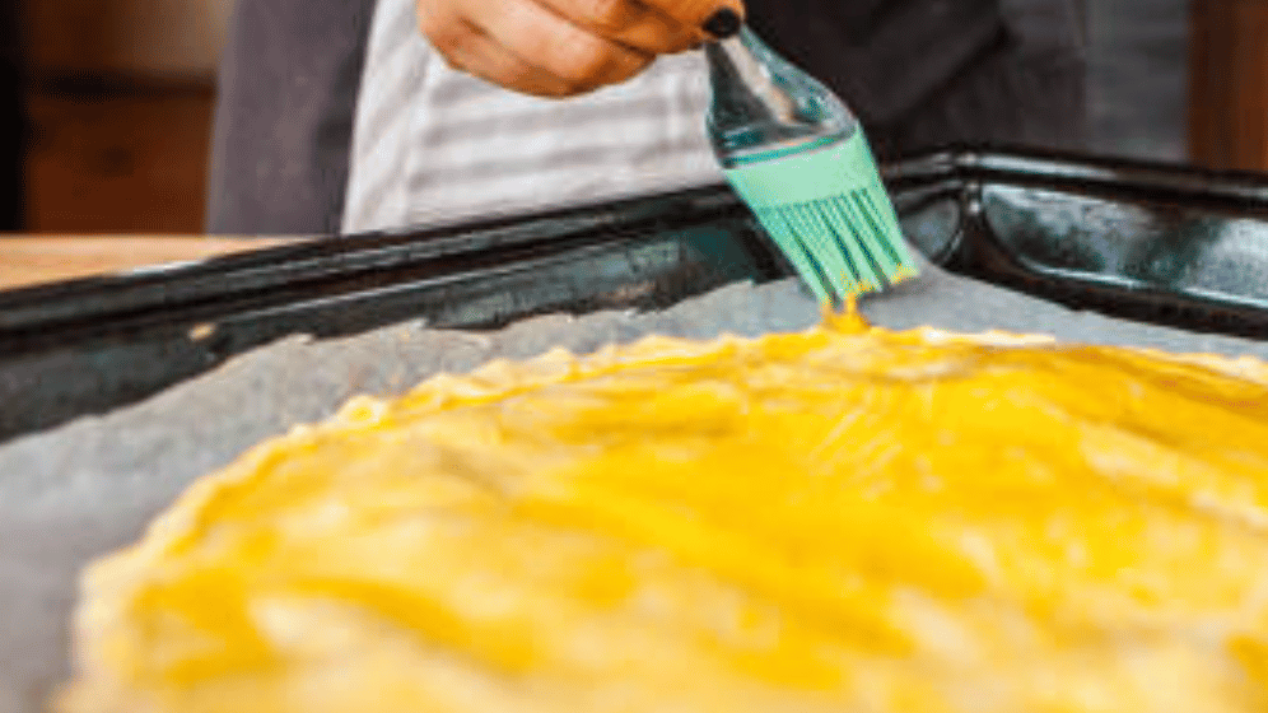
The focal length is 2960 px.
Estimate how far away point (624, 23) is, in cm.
75.9
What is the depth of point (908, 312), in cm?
82.0
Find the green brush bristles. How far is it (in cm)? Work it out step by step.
Location: (828, 215)
Edges: (759, 154), (896, 282)
Span in the image = √((896 - 759)² + (282 - 154)²) = 187 px
Actual span ≈ 5.0 cm
Depth = focal length · actual span / span in the image = 2960 · 5.0 / 187 = 79.1 cm
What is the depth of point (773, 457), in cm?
68.2
